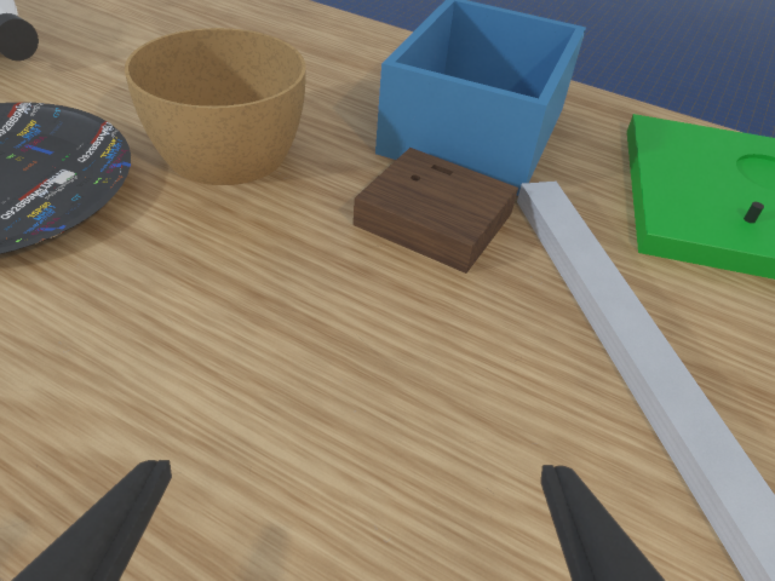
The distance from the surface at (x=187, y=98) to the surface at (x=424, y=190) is 184mm.
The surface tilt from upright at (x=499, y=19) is 0°.
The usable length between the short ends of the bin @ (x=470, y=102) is 120mm.
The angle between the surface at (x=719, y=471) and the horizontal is 0°.
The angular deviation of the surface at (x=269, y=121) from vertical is 5°.
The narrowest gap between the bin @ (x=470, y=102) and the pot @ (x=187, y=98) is 47mm.
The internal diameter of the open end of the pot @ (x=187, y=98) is 102mm.
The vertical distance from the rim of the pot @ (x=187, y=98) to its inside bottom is 54mm.
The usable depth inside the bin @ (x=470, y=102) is 59mm.
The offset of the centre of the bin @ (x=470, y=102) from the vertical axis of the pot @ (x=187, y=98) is 180mm.
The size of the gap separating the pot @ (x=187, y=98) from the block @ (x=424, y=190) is 62mm.
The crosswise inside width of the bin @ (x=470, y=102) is 92mm.
